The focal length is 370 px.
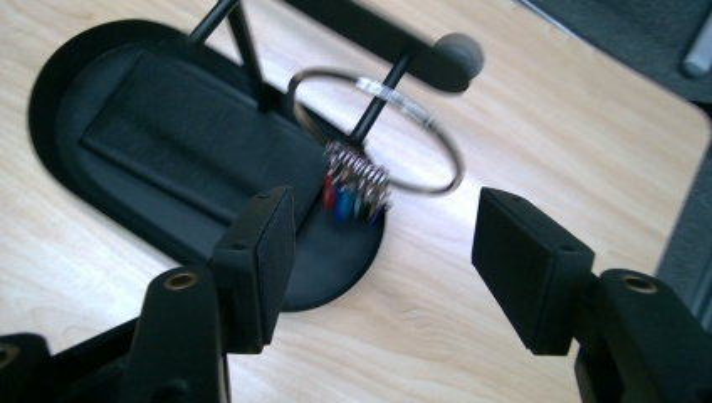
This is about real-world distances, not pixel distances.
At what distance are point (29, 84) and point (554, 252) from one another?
40.4 cm

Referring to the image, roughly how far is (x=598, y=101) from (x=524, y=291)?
357mm

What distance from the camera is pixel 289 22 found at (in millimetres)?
334

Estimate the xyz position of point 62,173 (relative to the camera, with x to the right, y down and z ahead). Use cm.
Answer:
(-23.3, -2.2, 28.9)

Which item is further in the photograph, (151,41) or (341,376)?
(151,41)

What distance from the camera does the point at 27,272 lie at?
0.283 m

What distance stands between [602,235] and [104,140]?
1.436 feet

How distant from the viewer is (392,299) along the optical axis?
304 mm

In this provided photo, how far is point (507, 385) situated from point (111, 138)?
0.385 metres

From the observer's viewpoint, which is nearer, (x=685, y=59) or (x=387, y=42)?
(x=387, y=42)

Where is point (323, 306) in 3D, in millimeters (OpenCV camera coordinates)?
(-26, 86, 298)

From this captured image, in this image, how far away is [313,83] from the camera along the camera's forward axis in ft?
1.078

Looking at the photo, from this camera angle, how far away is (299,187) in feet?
1.020

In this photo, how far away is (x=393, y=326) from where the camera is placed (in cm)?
30.0

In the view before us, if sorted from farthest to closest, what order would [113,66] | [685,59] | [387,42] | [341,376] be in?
[685,59]
[113,66]
[341,376]
[387,42]

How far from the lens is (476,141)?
1.095 ft

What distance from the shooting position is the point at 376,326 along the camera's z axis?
0.981 ft
